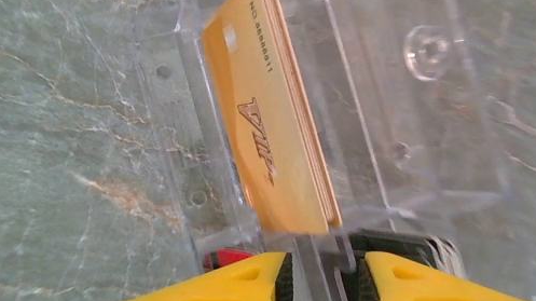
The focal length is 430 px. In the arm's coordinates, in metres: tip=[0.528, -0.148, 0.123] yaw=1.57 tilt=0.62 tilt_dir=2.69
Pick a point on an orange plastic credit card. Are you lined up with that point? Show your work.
Orange plastic credit card: pixel (266, 125)
Spot straight below the gripper: (277, 229)
Offset right in the picture ≈ -0.005 m
Offset up in the picture ≈ 0.037 m
Picture right, in the arm's axes = (cos(yaw), sin(yaw)) = (cos(1.57), sin(1.57)) = (0.001, 1.000)
Picture up, in the arm's axes = (-sin(yaw), cos(yaw)) = (-1.000, 0.001)
Move = offset right * picture right + offset up * picture up = -0.005 * (0.001, 1.000) + 0.037 * (-1.000, 0.001) = (-0.037, -0.005) m
Goal = tip + move = (0.528, -0.148) + (-0.037, -0.005) = (0.491, -0.153) m
Length of the move = sqrt((-0.037)^2 + (-0.005)^2) = 0.037 m
Lined up (within 0.02 m)? 0.037 >= 0.02, so no
